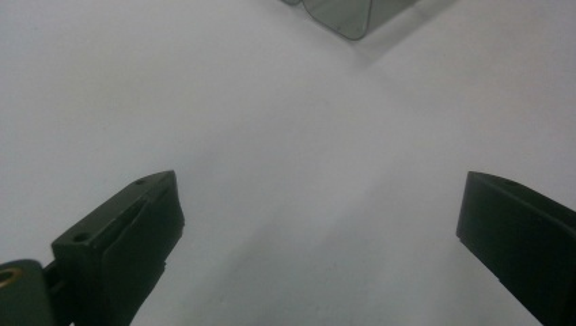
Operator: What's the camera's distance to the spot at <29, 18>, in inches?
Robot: That's 9.5 inches.
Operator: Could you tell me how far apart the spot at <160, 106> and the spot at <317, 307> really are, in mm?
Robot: approx 143 millimeters
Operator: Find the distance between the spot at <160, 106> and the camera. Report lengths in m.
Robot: I'd say 0.180 meters.
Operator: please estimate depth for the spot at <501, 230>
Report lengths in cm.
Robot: It's 7.6 centimeters away.
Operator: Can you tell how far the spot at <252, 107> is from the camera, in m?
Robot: Its depth is about 0.173 meters.
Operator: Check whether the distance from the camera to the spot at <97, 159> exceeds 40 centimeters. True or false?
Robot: false
